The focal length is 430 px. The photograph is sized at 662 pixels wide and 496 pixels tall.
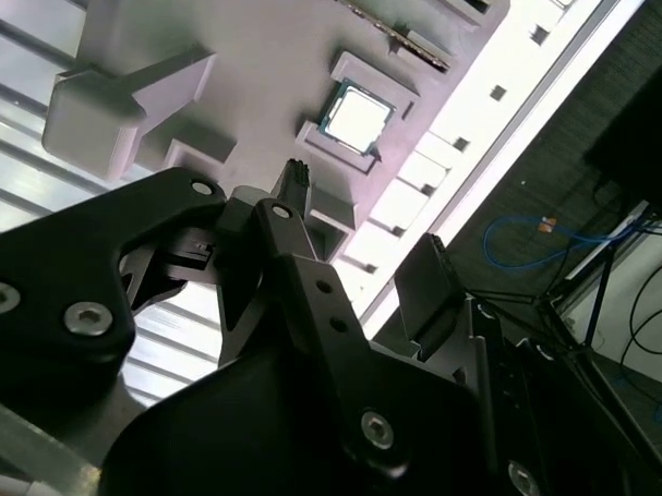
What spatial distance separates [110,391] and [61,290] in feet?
0.06

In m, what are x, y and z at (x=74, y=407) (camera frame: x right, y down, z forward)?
(-0.037, 0.023, 0.061)

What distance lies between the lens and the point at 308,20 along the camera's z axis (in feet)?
0.84

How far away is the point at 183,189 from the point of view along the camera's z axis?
10.6 centimetres

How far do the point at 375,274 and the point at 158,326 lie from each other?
0.664 ft

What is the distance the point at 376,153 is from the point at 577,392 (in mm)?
218

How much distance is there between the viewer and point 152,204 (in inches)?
3.75

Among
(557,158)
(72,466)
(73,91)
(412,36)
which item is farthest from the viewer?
(557,158)

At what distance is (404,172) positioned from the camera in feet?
1.03

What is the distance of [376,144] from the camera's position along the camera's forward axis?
0.964 ft

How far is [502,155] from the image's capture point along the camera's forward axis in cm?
30.7

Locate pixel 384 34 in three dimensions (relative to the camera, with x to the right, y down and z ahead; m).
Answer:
(0.032, -0.130, 0.261)

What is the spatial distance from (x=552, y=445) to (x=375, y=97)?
22.4 cm

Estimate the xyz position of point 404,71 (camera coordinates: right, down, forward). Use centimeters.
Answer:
(4.6, -11.1, 27.1)

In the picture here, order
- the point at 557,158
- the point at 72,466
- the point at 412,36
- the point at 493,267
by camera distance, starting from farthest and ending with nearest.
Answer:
the point at 493,267, the point at 557,158, the point at 412,36, the point at 72,466

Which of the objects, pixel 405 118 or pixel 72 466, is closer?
pixel 72 466

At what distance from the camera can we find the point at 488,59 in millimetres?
275

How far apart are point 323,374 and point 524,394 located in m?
0.05

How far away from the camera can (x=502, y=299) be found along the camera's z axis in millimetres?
1282

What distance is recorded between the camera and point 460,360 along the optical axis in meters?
0.10

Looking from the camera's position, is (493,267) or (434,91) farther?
(493,267)

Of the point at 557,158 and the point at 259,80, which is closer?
the point at 259,80

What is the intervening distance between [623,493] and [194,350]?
0.38 metres
